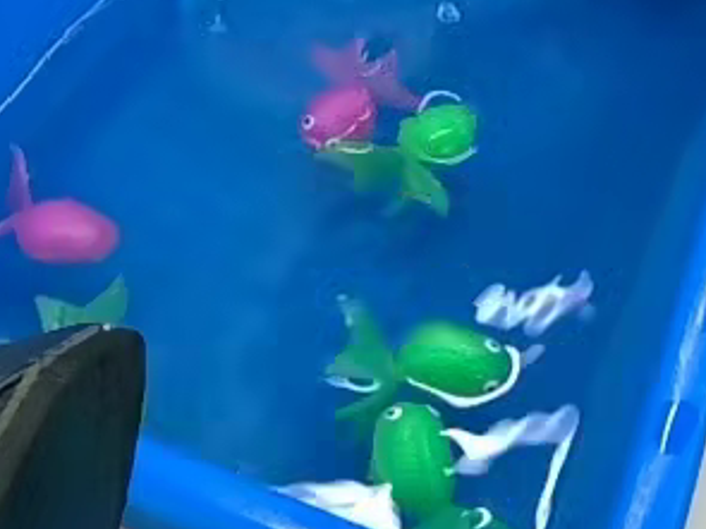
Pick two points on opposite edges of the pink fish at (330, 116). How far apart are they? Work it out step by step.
Actual size: about 1.9 cm
Endpoints: (301, 123), (373, 107)
Apparent size = sqrt((373 - 301)^2 + (123 - 107)^2) = 74 px
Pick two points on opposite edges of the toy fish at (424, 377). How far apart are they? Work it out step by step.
Actual size: about 3.7 cm
Endpoints: (335, 356), (500, 396)
Apparent size = sqrt((500 - 335)^2 + (396 - 356)^2) = 170 px
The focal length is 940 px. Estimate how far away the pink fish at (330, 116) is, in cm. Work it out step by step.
Depth = focal length * actual size / apparent size = 940 * 1.9 / 74 = 24.1 cm
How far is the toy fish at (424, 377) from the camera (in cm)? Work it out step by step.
Depth = focal length * actual size / apparent size = 940 * 3.7 / 170 = 20.5 cm
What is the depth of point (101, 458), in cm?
8.6
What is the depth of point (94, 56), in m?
0.243
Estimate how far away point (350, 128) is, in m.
0.235
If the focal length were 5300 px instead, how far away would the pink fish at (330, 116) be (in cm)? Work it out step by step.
Depth = focal length * actual size / apparent size = 5300 * 1.9 / 74 = 136.1 cm
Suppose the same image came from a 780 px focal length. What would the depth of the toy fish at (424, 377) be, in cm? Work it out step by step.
Depth = focal length * actual size / apparent size = 780 * 3.7 / 170 = 17.0 cm
